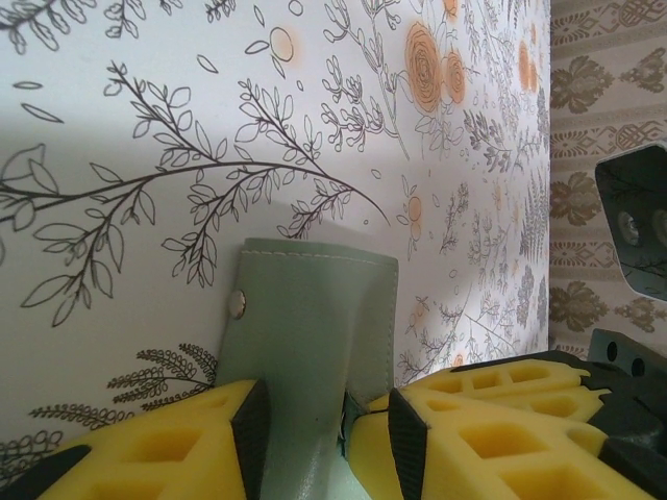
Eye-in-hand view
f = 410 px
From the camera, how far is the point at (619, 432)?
Approx. 3.2in.
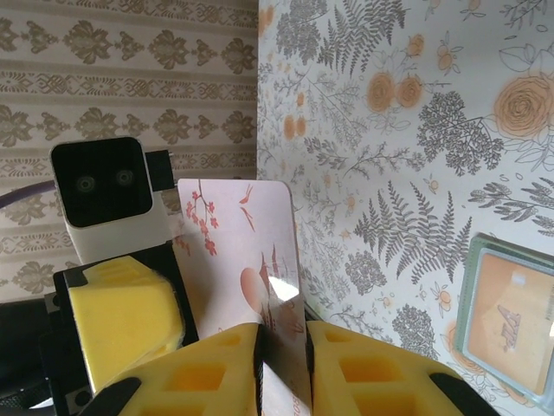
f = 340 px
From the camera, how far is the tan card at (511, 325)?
Approx. 9.6in.
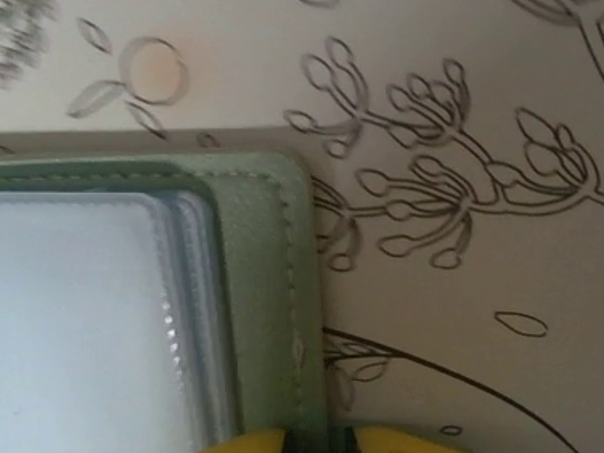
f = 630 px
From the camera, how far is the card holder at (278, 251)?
Approx. 3.4in.
